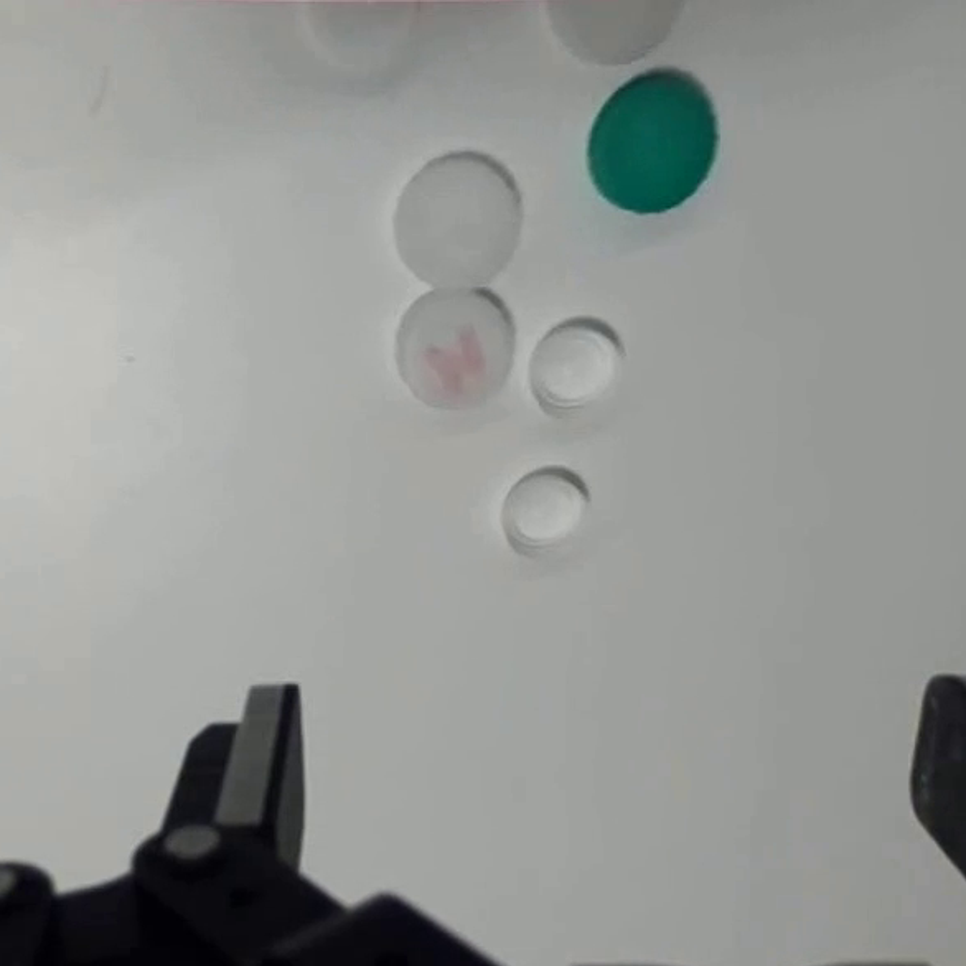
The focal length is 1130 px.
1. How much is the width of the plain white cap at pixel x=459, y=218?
The real width of the plain white cap at pixel x=459, y=218 is roughly 4.2 cm.
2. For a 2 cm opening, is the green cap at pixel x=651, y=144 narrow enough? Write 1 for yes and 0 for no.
0
